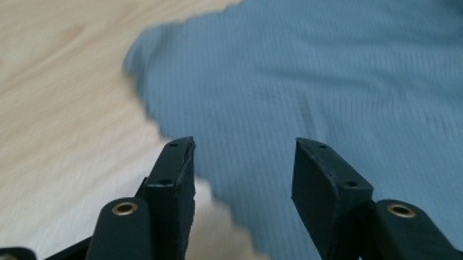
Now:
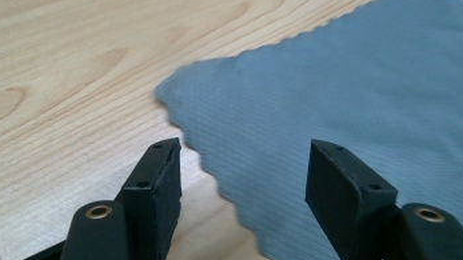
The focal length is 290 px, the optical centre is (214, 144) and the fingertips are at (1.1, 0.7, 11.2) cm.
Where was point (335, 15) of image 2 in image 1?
out of view
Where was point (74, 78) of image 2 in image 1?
[38, 51]
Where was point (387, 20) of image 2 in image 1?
out of view
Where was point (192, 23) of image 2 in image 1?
out of view
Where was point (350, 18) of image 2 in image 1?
out of view
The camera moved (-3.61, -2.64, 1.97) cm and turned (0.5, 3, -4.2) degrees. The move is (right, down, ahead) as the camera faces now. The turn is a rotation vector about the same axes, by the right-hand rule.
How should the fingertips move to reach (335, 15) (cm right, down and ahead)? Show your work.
Match in image 1: out of view, so can't triangulate
Estimated depth ≈ 18.8 cm
Right of the camera = (x − centre x) × depth ÷ focal length = (335 − 214) × 18.8 ÷ 290 = 7.8 cm
Down from the camera = (y − centre y) × depth ÷ focal length = (15 − 144) × 18.8 ÷ 290 = -8.4 cm
Offset = (right, down, depth) − fingertips = (7.8, -8.4, 18.8) − (1.1, 0.7, 11.2) = (6.7, -9.1, 7.6) cm
Between the fingers? no
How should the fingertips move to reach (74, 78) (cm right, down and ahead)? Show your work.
Match in image 1: (38, 51)
Lens distortion: small
Without the rotation = (38, 51) rotated by (-0.5, -3, 4.2) degrees = (25, 37)
Parallax in x = 25 − 74 = -49 px
Pixels from centre = 25 − 214 = -189 px
Depth = (focal length × move right − pixels from centre × move ahead) ÷ parallax = (290 × (-3.61) − (-189) × 1.97) ÷ (-49) = (-1046.9 − (-372.33)) ÷ (-49) = -674.57 ÷ (-49) = 13.8 cm
Right of the camera ≈ -6.8 cm
Down from the camera ≈ -3.2 cm
Offset = (right, down, depth) − fingertips = (-6.8, -3.2, 13.8) − (1.1, 0.7, 11.2) = (-7.9, -3.9, 2.6) cm
Between the fingers? no
